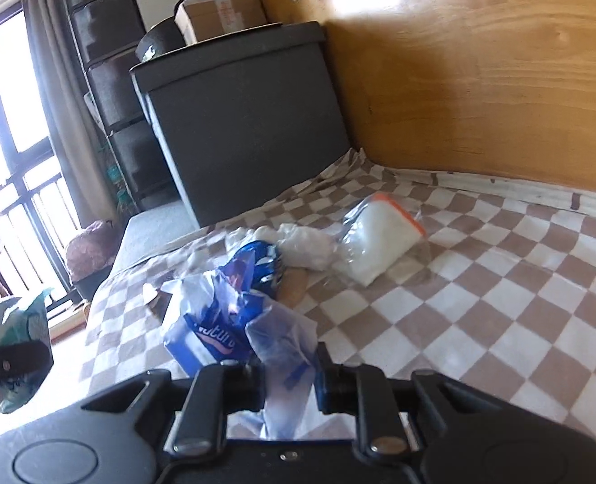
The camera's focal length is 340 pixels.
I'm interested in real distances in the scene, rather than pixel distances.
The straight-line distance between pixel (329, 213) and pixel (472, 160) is 0.245 m.
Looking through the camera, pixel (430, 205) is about 0.448 m away.
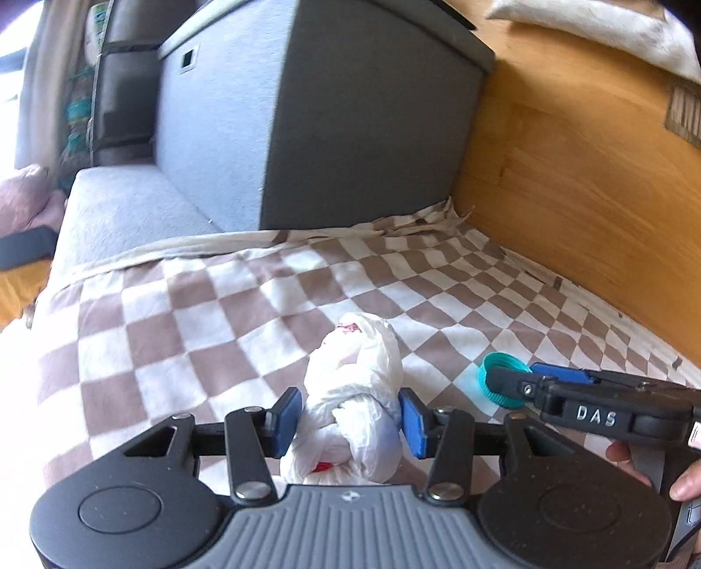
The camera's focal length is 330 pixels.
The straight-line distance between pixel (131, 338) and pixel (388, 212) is 0.349 m.
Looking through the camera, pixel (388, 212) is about 0.421 m away.
